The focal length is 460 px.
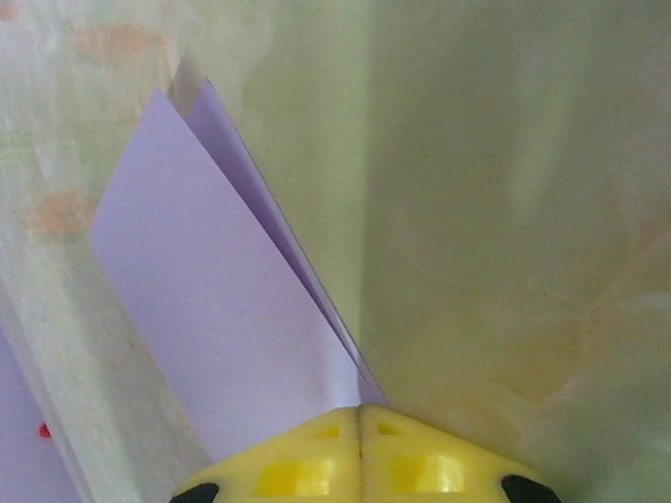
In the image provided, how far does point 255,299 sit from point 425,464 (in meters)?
0.055

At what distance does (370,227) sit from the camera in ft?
0.252

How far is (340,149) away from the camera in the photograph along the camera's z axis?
3.00 inches

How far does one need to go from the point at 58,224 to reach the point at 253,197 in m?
0.168

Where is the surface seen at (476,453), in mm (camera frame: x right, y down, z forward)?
(22, 31, 69)

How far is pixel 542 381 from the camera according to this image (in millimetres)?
63

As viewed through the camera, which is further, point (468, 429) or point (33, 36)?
point (33, 36)

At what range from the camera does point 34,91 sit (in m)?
0.183

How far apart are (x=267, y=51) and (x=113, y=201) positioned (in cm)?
9.8

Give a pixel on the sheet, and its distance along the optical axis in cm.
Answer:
(207, 308), 13.1 cm

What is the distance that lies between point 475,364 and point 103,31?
12.6cm

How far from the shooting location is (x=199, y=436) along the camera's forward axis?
17.3 centimetres

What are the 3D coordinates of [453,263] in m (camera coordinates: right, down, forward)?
(0.017, 0.002, 0.067)

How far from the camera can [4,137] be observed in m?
0.244

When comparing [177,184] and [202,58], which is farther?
[177,184]

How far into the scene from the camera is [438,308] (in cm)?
7.2

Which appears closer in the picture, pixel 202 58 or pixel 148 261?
pixel 202 58

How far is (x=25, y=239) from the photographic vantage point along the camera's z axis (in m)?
0.288
